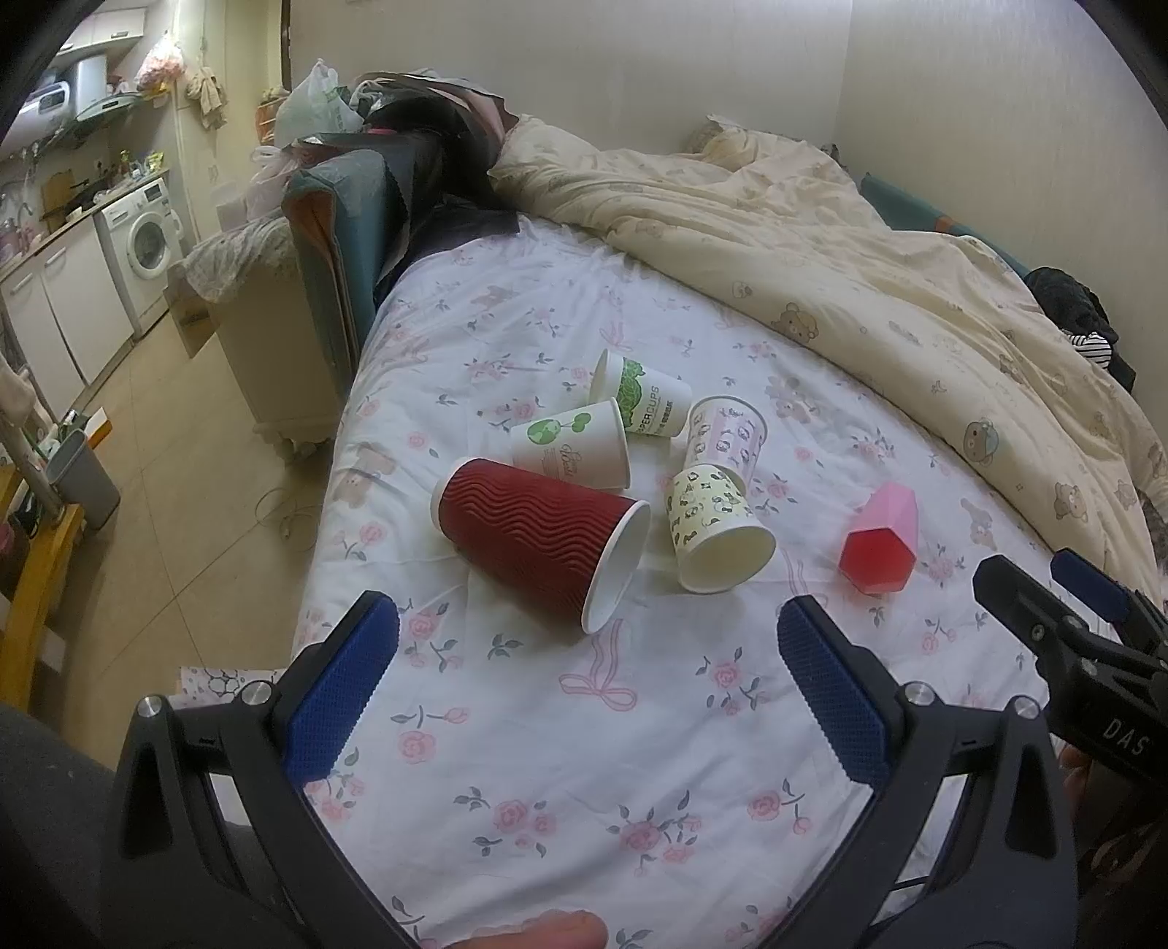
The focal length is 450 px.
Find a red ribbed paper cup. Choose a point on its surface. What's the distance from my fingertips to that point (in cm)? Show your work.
Where the fingertips would meet: at (586, 586), depth ≈ 13.1 cm
Red ribbed paper cup: at (561, 542), depth ≈ 24.0 cm
Ahead = object depth - fingertip depth = 24.0 - 13.1 = 10.9 cm
Right of the fingertips ≈ -1.4 cm
Down from the fingertips ≈ 0.4 cm
Distance = √(ahead² + right² + down²) = √(10.9² + (-1.4)² + 0.4²) = 11.0 cm
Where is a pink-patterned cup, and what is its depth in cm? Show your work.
Position in the image: (728, 430)
Edges: (689, 428), (759, 453)
Size in the image = √((759 - 689)² + (453 - 428)²) = 74 px
Actual size ≈ 6.0 cm
Depth = focal length · actual size / size in the image = 450 · 6.0 / 74 = 36.5 cm
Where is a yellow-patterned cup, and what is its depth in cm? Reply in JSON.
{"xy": [723, 545], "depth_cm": 27.5}
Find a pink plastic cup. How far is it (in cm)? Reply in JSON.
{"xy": [877, 558], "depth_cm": 29.2}
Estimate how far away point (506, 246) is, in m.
0.685
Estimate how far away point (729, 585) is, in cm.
30.4
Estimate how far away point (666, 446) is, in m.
0.403
